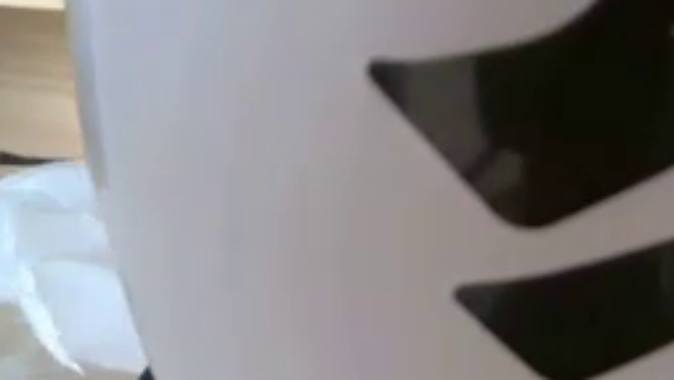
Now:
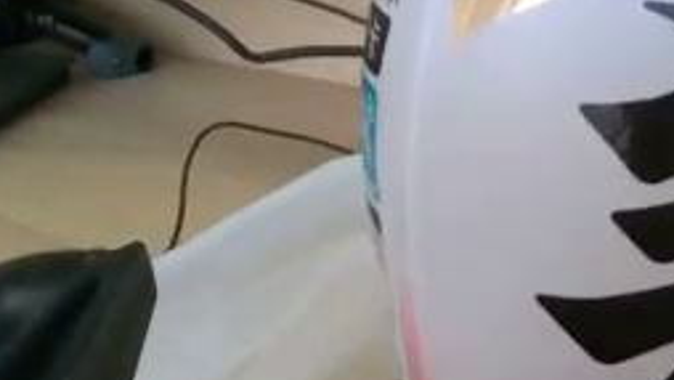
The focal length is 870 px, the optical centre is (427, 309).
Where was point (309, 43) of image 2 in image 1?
out of view
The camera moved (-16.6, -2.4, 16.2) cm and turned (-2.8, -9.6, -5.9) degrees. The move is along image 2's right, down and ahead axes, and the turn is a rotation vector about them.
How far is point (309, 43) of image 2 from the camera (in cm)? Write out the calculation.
Match in image 1: out of view, so can't triangulate
Depth ~ 54.2 cm
